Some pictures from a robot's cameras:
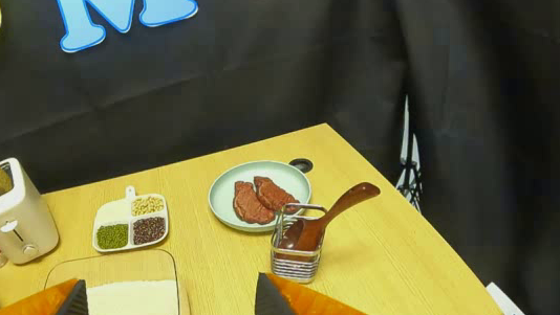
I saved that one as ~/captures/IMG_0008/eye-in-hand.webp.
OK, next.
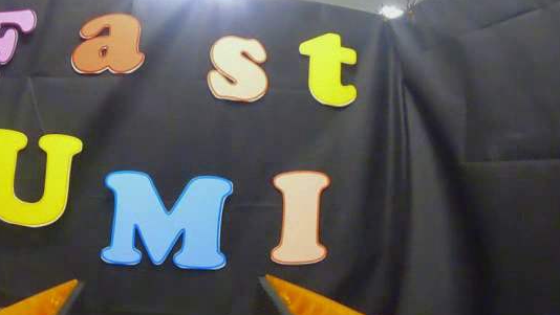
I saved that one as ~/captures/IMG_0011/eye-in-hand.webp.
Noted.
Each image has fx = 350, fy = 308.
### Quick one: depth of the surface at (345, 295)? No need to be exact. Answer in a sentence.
It's 95 cm away.

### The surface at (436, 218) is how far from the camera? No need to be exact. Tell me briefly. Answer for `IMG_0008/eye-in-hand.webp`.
Around 95 cm.

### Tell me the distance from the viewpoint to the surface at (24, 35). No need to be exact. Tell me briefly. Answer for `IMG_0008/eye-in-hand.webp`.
Maybe 55 cm.

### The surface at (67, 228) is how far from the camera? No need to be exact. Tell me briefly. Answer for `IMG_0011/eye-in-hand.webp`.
Looks like 76 cm.

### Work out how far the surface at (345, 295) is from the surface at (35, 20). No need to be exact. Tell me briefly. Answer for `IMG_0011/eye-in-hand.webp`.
Close to 143 cm.

